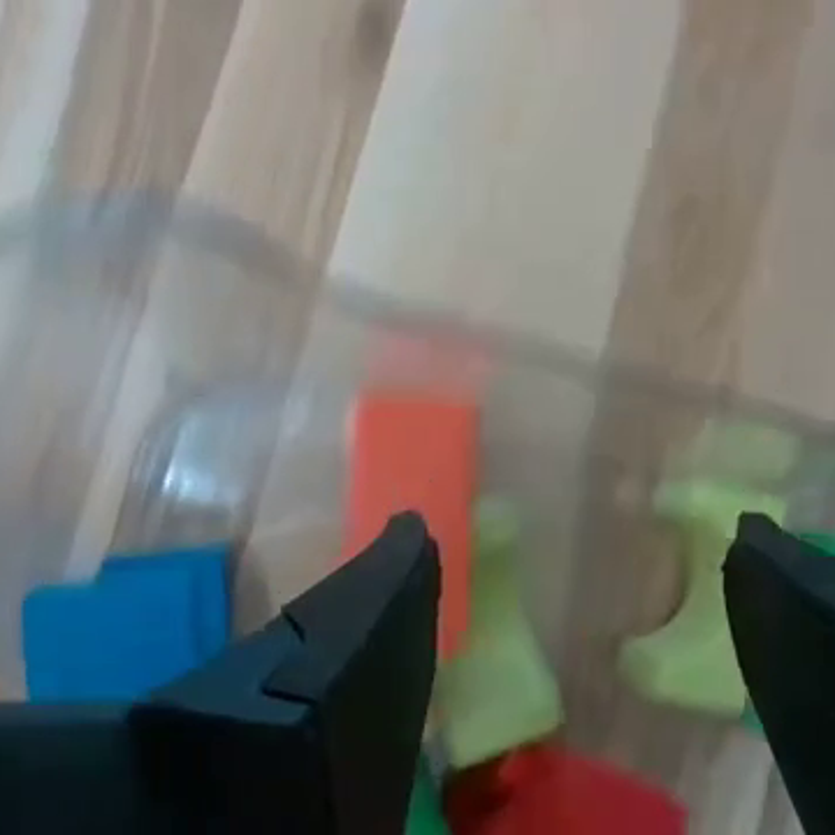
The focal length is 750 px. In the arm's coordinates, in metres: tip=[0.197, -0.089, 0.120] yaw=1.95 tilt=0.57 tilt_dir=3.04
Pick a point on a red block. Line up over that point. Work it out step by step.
Red block: pixel (562, 792)
Going straight down, the gripper lands at: (432, 546)
Error right in the image ≈ 0.028 m
Error up in the image ≈ -0.062 m
Image right, in the arm's axes = (cos(yaw), sin(yaw)) = (cos(1.95), sin(1.95)) = (-0.370, 0.929)
Image up, in the arm's axes = (-sin(yaw), cos(yaw)) = (-0.929, -0.370)
Move = error right × image right + error up × image up = 0.028 × (-0.370, 0.929) + (-0.062) × (-0.929, -0.370) = (0.047, 0.049) m
New position = tip + move = (0.197, -0.089) + (0.047, 0.049) = (0.244, -0.040) m
Length of the move = √(0.047² + 0.049²) = 0.068 m
Lined up before moving (within 0.02 m)? 0.068 ≥ 0.02, so no
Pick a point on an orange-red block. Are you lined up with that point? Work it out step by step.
Orange-red block: pixel (414, 474)
Going straight down, the gripper lands at: (432, 546)
Error right in the image ≈ -0.010 m
Error up in the image ≈ 0.018 m
Image right, in the arm's axes = (cos(yaw), sin(yaw)) = (cos(1.95), sin(1.95)) = (-0.370, 0.929)
Image up, in the arm's axes = (-sin(yaw), cos(yaw)) = (-0.929, -0.370)
Move = error right × image right + error up × image up = -0.010 × (-0.370, 0.929) + 0.018 × (-0.929, -0.370) = (-0.013, -0.016) m
New position = tip + move = (0.197, -0.089) + (-0.013, -0.016) = (0.184, -0.105) m
Length of the move = √((-0.013)² + (-0.016)²) = 0.021 m
Lined up (within 0.02 m)? 0.021 ≥ 0.02, so no
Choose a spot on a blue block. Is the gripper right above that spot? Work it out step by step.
Blue block: pixel (124, 627)
Going straight down, the gripper lands at: (432, 546)
Error right in the image ≈ -0.078 m
Error up in the image ≈ -0.020 m
Image right, in the arm's axes = (cos(yaw), sin(yaw)) = (cos(1.95), sin(1.95)) = (-0.370, 0.929)
Image up, in the arm's axes = (-sin(yaw), cos(yaw)) = (-0.929, -0.370)
Move = error right × image right + error up × image up = -0.078 × (-0.370, 0.929) + (-0.020) × (-0.929, -0.370) = (0.047, -0.065) m
New position = tip + move = (0.197, -0.089) + (0.047, -0.065) = (0.244, -0.154) m
Length of the move = √(0.047² + (-0.065)²) = 0.080 m
Lined up (within 0.02 m)? 0.080 ≥ 0.02, so no
